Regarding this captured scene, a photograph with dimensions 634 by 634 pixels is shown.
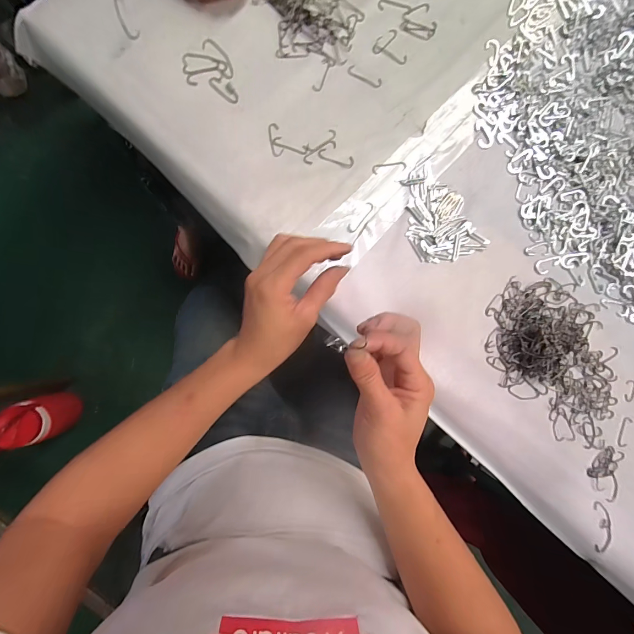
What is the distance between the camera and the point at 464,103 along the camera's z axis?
1.375 feet

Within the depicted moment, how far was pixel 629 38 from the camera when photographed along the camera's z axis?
447 millimetres

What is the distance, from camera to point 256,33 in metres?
0.40

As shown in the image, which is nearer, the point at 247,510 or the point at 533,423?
the point at 247,510

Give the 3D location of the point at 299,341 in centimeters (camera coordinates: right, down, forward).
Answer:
(-1.5, 2.2, 28.6)

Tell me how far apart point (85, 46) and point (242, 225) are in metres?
0.27

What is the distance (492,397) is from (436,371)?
0.250 ft

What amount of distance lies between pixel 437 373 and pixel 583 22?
523mm

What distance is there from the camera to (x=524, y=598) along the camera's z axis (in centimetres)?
56.8

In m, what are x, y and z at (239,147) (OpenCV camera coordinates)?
(-0.091, -0.199, 0.381)

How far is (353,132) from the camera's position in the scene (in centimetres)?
39.9

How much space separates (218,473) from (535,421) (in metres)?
0.39

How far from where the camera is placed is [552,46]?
0.44 meters

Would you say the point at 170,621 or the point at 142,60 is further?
the point at 142,60

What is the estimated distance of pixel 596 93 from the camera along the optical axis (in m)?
0.44

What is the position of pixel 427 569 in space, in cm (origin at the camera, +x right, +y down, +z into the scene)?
(9.3, 21.2, 27.2)

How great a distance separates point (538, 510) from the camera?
39.7 cm

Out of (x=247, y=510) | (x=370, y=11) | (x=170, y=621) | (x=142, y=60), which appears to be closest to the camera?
(x=170, y=621)

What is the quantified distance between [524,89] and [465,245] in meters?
0.23

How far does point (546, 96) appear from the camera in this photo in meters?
0.43

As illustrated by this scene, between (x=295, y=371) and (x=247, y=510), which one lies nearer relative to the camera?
(x=247, y=510)

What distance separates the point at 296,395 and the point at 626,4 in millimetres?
764

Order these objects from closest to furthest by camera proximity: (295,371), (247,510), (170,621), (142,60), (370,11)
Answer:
(170,621) → (247,510) → (142,60) → (370,11) → (295,371)
